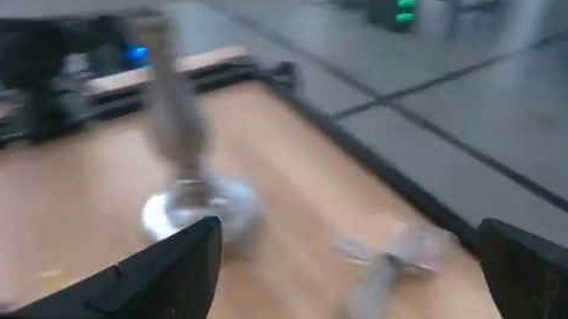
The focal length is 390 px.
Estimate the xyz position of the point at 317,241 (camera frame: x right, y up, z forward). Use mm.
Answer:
(39, -95, 439)

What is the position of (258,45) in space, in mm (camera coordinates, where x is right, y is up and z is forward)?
(-202, 946, 3317)

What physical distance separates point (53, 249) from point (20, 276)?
1.62 inches

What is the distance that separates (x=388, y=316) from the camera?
0.357 meters

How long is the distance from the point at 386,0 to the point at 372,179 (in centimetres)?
339.0

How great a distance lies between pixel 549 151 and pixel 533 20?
6.558ft

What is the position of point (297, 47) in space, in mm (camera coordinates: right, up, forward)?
(120, 960, 3381)

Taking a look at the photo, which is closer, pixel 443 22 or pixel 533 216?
pixel 533 216

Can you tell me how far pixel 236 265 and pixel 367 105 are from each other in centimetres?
232.6

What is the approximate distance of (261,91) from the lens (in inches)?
29.98

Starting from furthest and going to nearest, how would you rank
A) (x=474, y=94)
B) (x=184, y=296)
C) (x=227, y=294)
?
(x=474, y=94) → (x=227, y=294) → (x=184, y=296)

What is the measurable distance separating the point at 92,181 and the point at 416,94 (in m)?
2.496

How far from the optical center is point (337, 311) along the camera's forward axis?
1.194ft

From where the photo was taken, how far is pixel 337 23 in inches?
150.89

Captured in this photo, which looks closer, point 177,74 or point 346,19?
point 177,74

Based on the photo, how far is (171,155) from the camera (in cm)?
38.7

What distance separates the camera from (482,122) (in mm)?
2374

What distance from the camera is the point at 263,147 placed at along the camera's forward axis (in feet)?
1.975

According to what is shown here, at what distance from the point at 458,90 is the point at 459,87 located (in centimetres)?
4.7

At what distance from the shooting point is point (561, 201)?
1.779m

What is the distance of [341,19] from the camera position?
12.759 ft

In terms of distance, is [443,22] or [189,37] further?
[443,22]

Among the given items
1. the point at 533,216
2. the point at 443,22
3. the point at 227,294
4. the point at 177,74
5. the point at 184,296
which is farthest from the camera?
the point at 443,22
